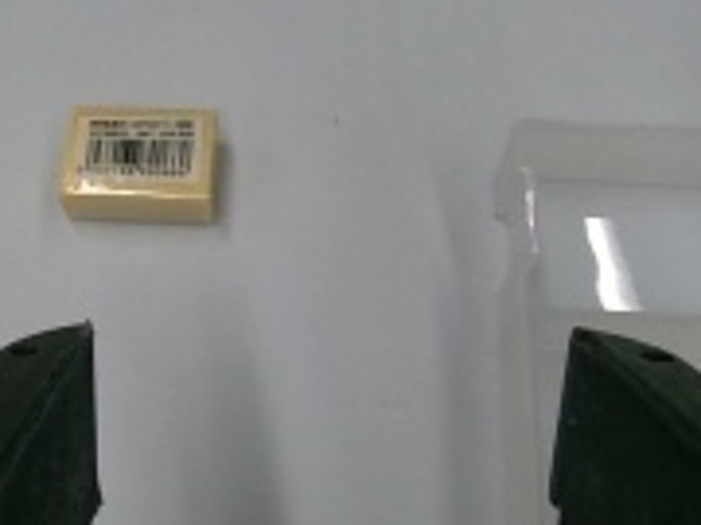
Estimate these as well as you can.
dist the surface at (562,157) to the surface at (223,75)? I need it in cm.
8.0 centimeters
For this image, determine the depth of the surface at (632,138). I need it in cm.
19.0 centimeters
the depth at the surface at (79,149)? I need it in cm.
17.7 centimeters
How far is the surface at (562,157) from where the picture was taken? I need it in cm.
19.6 centimeters
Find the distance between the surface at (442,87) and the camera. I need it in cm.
20.8 centimeters
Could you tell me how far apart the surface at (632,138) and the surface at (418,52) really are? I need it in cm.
5.4 centimeters
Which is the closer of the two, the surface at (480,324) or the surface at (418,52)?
the surface at (480,324)
